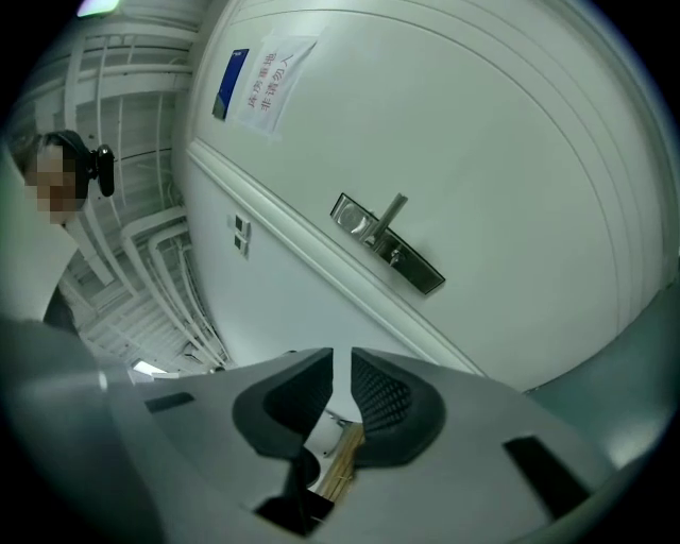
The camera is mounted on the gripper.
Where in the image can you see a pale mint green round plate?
no pale mint green round plate visible
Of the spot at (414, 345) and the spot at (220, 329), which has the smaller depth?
the spot at (414, 345)
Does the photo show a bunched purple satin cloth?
no
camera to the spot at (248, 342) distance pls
roughly 144.5 centimetres
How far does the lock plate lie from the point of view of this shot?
roughly 36.9 centimetres
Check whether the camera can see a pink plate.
no
